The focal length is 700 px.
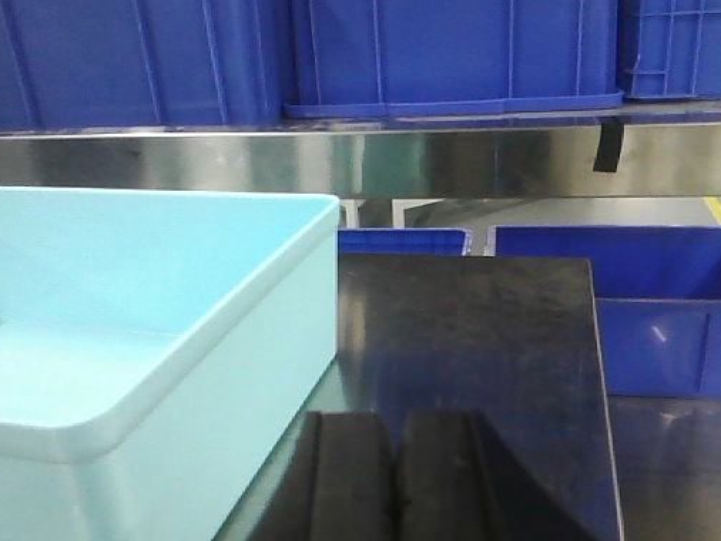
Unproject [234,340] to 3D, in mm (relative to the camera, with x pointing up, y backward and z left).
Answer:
(-30, -299, 53)

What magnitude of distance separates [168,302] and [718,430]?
0.87m

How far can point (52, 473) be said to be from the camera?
22.8 centimetres

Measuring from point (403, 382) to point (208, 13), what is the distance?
1.375 feet

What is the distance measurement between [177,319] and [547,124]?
0.32 meters

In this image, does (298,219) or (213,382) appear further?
(298,219)

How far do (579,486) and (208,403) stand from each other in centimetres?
17.0

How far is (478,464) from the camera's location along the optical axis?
9.5 centimetres

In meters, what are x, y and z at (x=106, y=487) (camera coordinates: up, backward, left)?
(-0.072, -0.237, 0.083)

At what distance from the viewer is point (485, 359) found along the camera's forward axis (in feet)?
1.40

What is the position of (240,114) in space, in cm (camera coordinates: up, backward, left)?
(15.5, -70.8, 11.9)

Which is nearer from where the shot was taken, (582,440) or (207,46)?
(582,440)

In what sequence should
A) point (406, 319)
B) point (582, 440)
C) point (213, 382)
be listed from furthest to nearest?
1. point (406, 319)
2. point (582, 440)
3. point (213, 382)

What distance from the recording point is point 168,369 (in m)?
0.25

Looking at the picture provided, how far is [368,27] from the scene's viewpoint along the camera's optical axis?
0.73 m

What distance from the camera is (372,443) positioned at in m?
0.10

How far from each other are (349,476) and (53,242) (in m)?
0.43

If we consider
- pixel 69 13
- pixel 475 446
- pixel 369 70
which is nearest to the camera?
pixel 475 446

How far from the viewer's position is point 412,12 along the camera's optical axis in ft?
2.33

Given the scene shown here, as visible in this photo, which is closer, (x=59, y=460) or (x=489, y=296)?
(x=59, y=460)

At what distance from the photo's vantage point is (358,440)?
4.05 inches

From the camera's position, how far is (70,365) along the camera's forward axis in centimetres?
44.6

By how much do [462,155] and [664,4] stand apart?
0.890 feet
